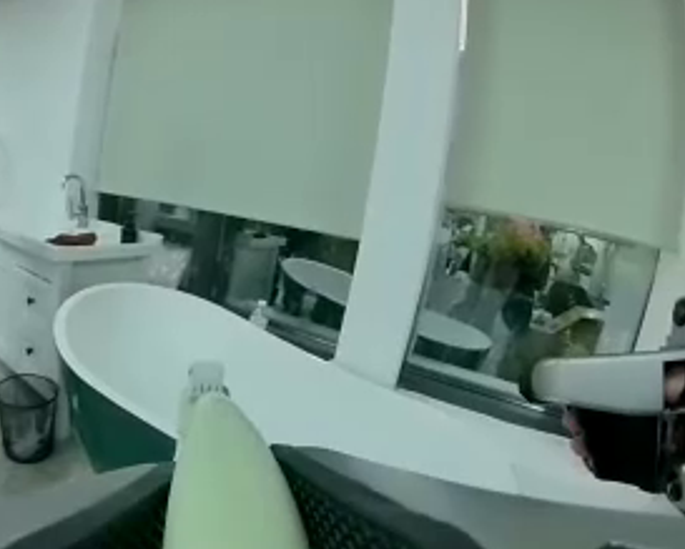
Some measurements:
Where in the image can you see the tub? (Use 'skip' if it's out of view.)
(156, 349)
